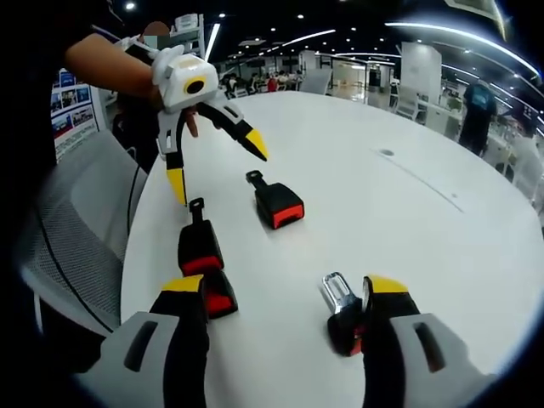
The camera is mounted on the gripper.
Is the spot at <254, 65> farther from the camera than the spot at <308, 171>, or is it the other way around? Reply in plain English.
The spot at <254, 65> is the more distant one.
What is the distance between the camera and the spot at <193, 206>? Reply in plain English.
About 28 centimetres from the camera.
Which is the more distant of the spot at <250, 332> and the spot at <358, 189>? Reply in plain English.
Farther: the spot at <358, 189>
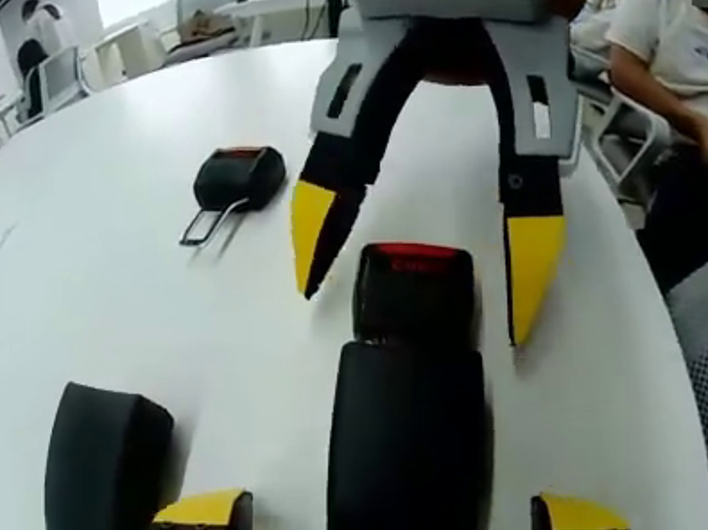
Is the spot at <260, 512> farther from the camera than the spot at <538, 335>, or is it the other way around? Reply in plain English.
The spot at <538, 335> is the more distant one.
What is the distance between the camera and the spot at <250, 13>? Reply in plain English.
About 154 centimetres from the camera.
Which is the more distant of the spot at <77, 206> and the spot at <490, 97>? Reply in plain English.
Farther: the spot at <490, 97>
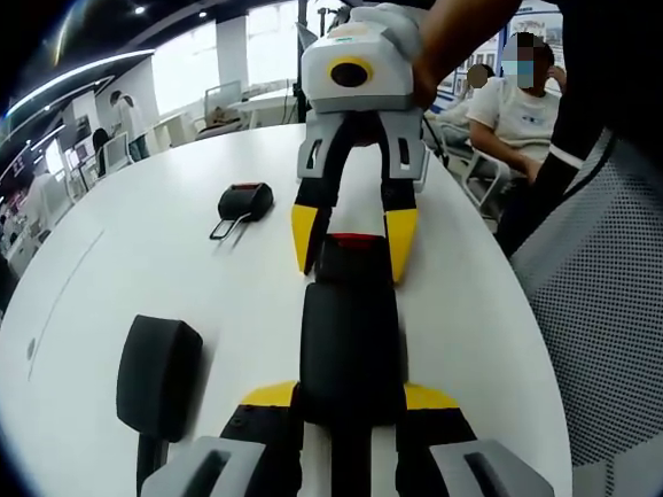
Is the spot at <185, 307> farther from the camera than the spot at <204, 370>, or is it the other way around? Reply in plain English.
The spot at <185, 307> is the more distant one.
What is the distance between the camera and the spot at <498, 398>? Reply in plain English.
About 10 centimetres from the camera.
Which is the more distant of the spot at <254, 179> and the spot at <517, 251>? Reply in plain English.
Farther: the spot at <254, 179>
